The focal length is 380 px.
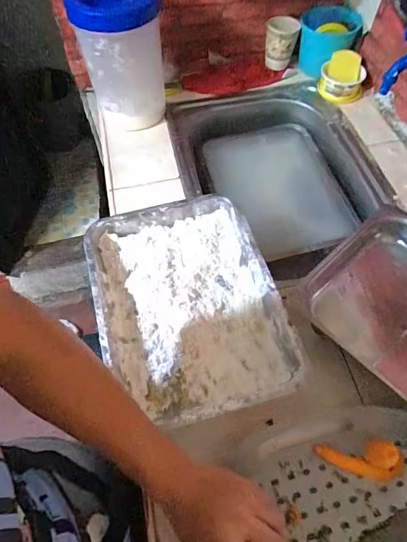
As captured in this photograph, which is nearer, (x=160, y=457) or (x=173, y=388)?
(x=160, y=457)

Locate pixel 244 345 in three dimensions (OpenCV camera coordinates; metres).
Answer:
(0.062, 0.112, 0.572)

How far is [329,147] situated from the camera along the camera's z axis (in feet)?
2.961

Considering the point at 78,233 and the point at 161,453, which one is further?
the point at 78,233

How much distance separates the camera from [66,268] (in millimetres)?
1426

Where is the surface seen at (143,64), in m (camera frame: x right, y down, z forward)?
(-0.131, -0.451, 0.827)

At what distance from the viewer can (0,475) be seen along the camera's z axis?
0.265 m

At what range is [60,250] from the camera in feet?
4.658

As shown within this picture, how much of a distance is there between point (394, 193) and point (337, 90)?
0.997 ft

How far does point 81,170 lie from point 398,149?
1.226m

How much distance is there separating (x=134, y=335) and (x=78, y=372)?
0.682 ft

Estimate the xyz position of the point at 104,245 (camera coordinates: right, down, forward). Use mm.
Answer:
(-169, -44, 649)

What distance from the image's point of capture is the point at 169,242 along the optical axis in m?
0.659

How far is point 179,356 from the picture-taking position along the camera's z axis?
56.1cm

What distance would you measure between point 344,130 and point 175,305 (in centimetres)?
61.0

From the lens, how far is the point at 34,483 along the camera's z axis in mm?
382

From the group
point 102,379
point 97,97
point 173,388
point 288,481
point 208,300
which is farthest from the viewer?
point 97,97

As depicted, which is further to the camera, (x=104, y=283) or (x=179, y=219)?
(x=179, y=219)

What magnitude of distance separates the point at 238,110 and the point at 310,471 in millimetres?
799

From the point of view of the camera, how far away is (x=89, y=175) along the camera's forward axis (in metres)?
1.569

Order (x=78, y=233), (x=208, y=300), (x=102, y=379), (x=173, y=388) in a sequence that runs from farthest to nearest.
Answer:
(x=78, y=233), (x=208, y=300), (x=173, y=388), (x=102, y=379)

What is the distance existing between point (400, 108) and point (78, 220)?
121.1 centimetres

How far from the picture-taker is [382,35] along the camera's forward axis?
0.857 meters
